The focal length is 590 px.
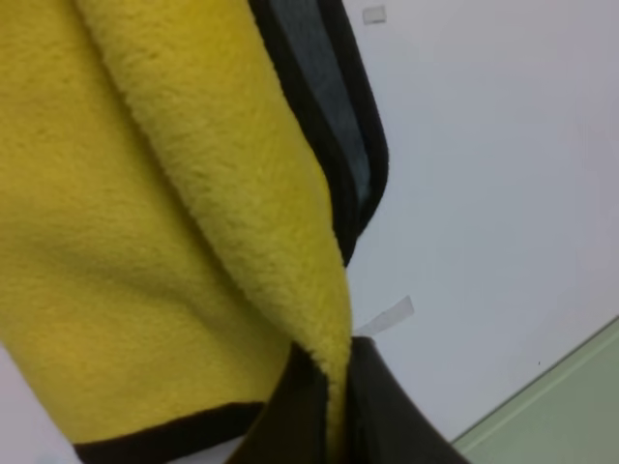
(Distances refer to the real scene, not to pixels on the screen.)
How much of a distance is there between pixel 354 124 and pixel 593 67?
11.0cm

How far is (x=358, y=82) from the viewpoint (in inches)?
7.98

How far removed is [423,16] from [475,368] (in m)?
0.14

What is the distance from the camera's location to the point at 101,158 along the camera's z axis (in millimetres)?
147

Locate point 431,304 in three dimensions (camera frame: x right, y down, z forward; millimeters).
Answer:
(48, 29, 236)

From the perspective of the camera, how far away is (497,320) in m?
0.25

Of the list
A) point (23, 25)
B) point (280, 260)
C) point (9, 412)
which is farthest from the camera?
point (9, 412)

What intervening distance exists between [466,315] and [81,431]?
0.489 ft

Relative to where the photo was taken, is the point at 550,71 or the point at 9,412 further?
the point at 550,71

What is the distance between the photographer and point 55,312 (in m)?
0.16

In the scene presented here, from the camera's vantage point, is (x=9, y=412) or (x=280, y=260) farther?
(x=9, y=412)

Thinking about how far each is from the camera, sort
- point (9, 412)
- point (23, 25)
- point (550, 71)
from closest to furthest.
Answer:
point (23, 25) → point (9, 412) → point (550, 71)

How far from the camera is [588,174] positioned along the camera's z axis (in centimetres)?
24.8

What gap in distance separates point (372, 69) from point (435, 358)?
117mm

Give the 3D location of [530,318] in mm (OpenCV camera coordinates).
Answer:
(92, 36, 250)

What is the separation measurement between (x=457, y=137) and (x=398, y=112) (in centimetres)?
2.7

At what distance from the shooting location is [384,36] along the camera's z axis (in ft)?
0.70

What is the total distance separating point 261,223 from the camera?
0.371 ft

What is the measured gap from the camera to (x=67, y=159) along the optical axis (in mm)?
148

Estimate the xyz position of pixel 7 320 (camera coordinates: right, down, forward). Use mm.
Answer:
(-83, 24, 162)

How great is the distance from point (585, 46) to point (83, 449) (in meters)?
0.23

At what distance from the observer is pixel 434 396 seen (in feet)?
0.80

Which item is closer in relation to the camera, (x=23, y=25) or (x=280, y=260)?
(x=280, y=260)
